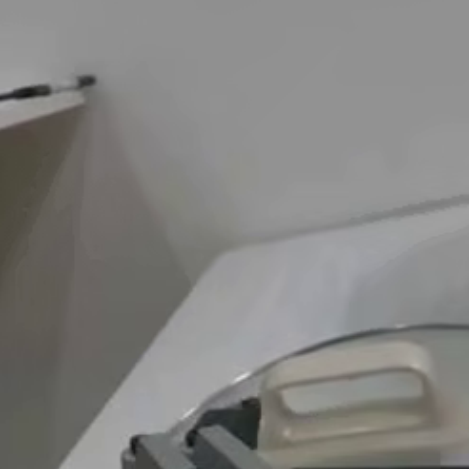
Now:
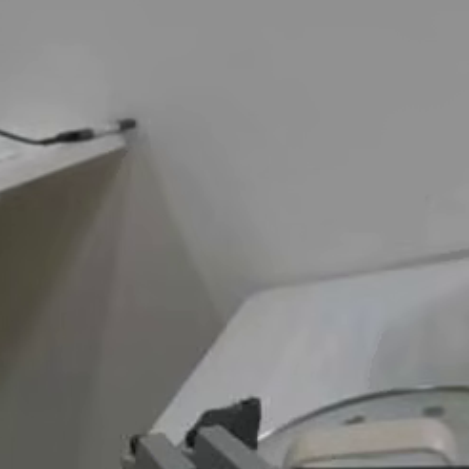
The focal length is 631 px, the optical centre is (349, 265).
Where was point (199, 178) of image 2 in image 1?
[162, 135]
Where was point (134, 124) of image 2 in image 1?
[94, 81]
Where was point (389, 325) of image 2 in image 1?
[361, 273]
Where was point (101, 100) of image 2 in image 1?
[57, 55]
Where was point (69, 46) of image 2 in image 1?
out of view
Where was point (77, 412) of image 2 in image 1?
[45, 381]
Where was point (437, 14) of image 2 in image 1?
out of view
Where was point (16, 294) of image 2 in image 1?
out of view
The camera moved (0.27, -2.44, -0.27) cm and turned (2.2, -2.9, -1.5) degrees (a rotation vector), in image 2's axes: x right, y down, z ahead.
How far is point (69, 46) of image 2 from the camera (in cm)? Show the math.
Same point in image 1: out of view, so can't triangulate
Estimated depth ≈ 70.3 cm
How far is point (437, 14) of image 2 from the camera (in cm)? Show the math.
Same point in image 1: out of view, so can't triangulate
Estimated depth ≈ 62.4 cm
